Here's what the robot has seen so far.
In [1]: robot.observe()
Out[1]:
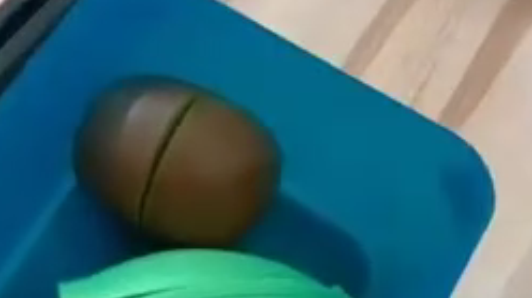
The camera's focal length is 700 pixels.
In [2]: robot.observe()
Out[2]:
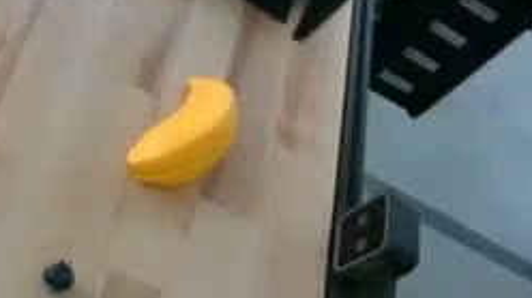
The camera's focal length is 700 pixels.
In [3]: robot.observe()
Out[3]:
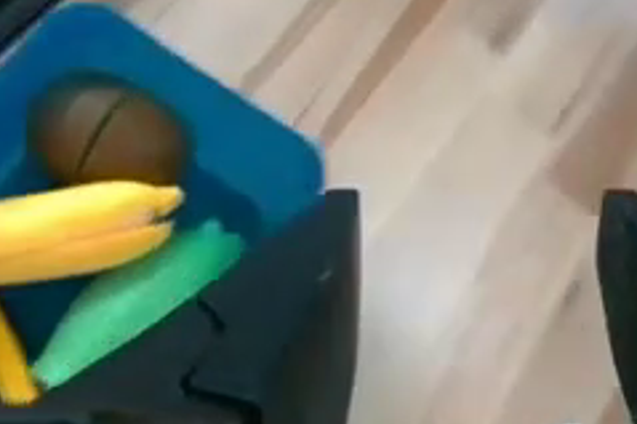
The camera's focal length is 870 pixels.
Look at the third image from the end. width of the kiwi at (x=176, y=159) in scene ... 6.1 centimeters.
